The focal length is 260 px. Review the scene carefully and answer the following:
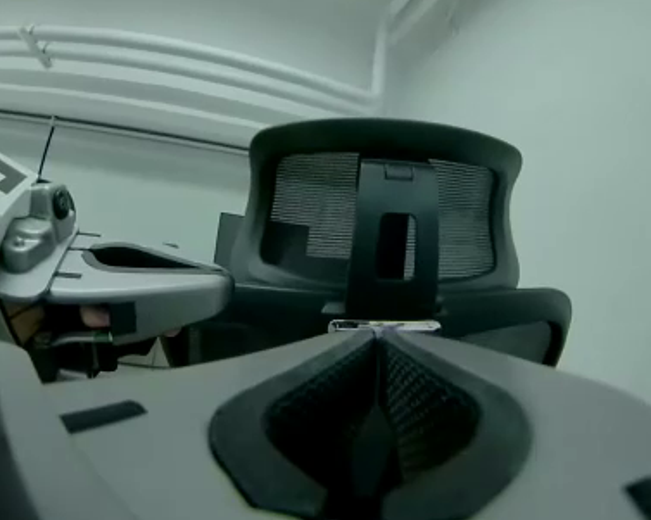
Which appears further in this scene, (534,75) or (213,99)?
(213,99)

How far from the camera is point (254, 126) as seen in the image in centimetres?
173.7

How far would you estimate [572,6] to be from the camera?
20.36 inches

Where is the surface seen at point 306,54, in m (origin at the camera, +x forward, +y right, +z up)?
(1.819, -0.226, 1.726)

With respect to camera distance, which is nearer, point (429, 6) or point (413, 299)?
point (413, 299)

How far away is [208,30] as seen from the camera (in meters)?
1.55

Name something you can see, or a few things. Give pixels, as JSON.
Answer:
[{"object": "chair backrest", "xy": [384, 209]}]

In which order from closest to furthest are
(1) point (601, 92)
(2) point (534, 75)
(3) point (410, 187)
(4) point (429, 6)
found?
(3) point (410, 187), (1) point (601, 92), (2) point (534, 75), (4) point (429, 6)

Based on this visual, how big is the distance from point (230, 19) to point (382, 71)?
4.498 feet

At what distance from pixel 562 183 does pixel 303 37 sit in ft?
7.45

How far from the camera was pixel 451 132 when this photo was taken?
0.19 metres

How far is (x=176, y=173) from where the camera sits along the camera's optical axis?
70.11 inches

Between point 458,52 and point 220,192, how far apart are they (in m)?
2.08

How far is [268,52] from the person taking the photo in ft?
5.66

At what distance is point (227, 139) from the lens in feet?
5.82

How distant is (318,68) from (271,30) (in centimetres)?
53.0

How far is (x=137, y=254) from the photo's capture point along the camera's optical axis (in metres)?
0.17

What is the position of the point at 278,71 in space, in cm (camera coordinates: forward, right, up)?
(121.2, -29.4, 101.3)
